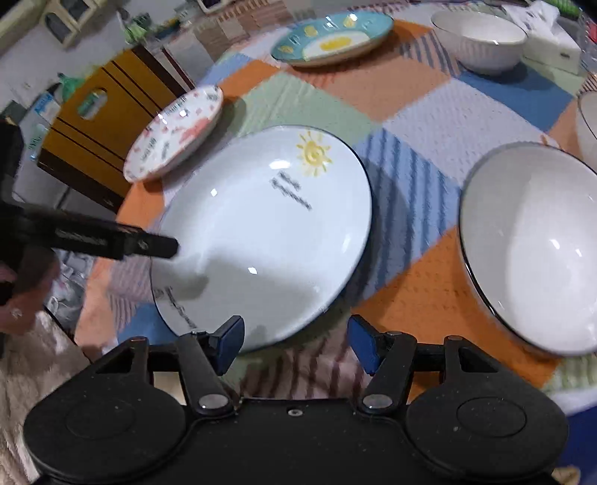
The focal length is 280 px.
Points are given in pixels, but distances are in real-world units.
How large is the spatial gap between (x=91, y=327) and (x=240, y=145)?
0.302m

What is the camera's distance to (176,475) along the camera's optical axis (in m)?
0.034

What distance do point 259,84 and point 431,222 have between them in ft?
1.130

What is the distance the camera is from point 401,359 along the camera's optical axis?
0.076 meters

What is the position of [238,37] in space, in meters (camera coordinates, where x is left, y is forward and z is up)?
(0.299, 1.079, 1.151)

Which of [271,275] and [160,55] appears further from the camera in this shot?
[160,55]

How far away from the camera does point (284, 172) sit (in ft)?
0.786

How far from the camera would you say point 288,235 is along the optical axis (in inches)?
8.34

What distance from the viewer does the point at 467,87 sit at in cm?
21.2

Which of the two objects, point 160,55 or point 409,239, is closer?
point 409,239

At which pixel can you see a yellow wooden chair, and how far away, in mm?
[89, 111], 449 mm

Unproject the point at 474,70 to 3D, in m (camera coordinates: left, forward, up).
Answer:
(-0.201, 0.210, 0.213)

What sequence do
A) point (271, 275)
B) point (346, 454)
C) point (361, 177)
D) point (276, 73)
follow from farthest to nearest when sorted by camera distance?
point (276, 73) > point (271, 275) > point (361, 177) > point (346, 454)

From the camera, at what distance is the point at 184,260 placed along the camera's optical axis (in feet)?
0.789

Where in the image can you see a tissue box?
(552, 44)

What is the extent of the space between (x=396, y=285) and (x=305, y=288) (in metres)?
0.060

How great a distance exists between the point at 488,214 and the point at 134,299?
0.327 meters

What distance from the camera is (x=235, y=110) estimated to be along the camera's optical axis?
0.354m

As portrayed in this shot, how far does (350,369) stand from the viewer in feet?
0.511
